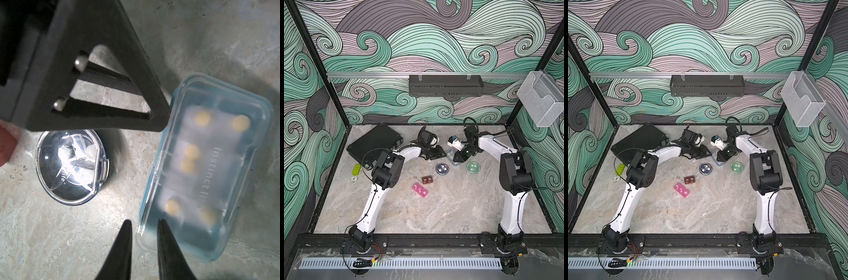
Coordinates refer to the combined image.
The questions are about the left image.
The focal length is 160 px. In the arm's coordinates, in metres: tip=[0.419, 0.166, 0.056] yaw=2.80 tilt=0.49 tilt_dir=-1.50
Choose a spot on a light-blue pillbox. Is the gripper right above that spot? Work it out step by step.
Light-blue pillbox: pixel (204, 169)
Where the gripper would land: (151, 201)
Error right in the image ≈ 0.042 m
Error up in the image ≈ 0.026 m
Image right, in the arm's axes = (cos(yaw), sin(yaw)) = (cos(2.80), sin(2.80)) = (-0.942, 0.335)
Image up, in the arm's axes = (-sin(yaw), cos(yaw)) = (-0.335, -0.942)
Move = error right × image right + error up × image up = 0.042 × (-0.942, 0.335) + 0.026 × (-0.335, -0.942) = (-0.048, -0.010) m
Goal = tip + move = (0.419, 0.166) + (-0.048, -0.010) = (0.371, 0.156) m
Length of the move = √((-0.048)² + (-0.010)²) = 0.049 m
Lined up (within 0.02 m)? 0.049 ≥ 0.02, so no
